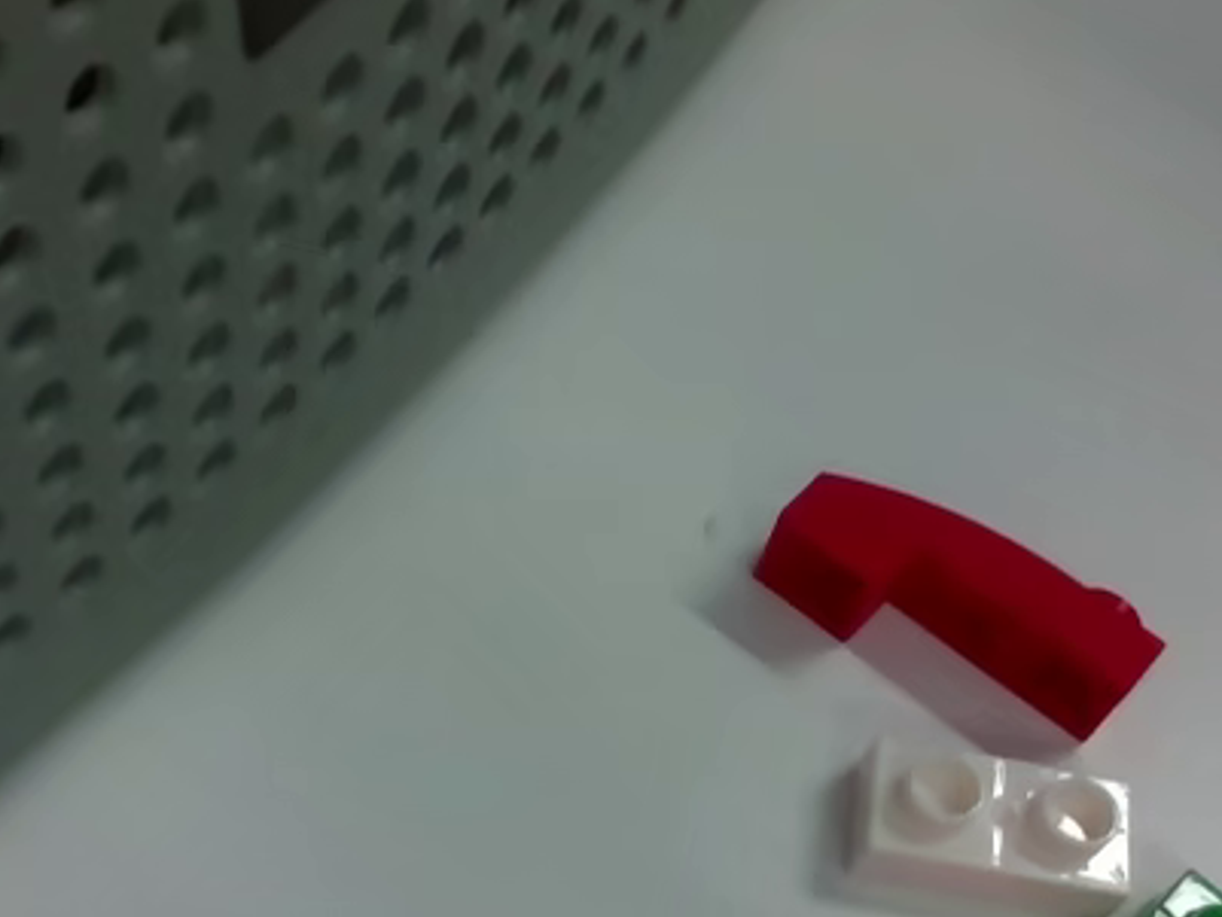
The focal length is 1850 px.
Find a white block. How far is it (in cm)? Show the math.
Pixel: (955, 824)
Edge pixels: (858, 815), (1127, 849)
Span in the image = √((1127 - 858)² + (849 - 815)²) = 271 px
True span ≈ 3.2 cm
Depth = focal length · true span / span in the image = 1850 · 3.2 / 271 = 21.8 cm
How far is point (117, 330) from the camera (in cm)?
17.3
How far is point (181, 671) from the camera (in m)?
0.240
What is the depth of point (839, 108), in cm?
29.1
